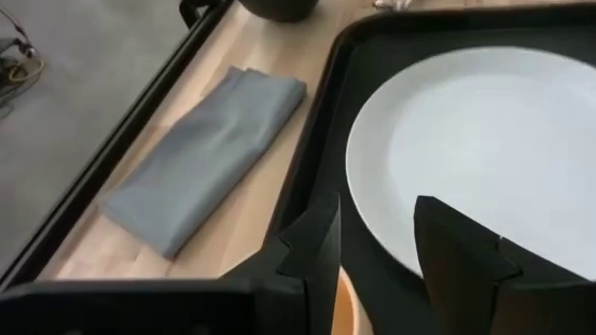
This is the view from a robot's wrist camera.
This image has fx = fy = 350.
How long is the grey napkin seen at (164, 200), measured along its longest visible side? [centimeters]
about 22.3 cm
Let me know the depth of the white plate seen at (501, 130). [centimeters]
about 32.9 cm
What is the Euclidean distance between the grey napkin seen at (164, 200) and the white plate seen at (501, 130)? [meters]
about 0.334 m
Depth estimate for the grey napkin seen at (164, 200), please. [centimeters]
about 34.2 cm
